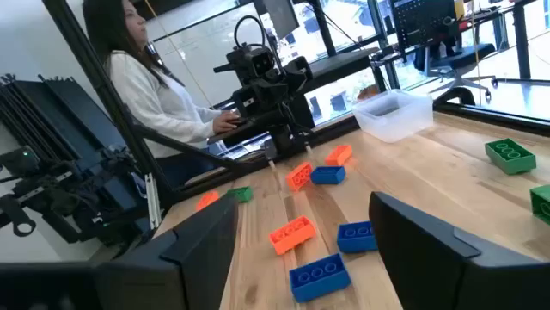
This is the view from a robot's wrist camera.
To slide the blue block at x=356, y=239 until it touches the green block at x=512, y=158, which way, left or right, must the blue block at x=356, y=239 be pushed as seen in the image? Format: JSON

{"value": "right"}

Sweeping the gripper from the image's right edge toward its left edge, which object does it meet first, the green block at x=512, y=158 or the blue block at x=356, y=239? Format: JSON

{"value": "the green block"}

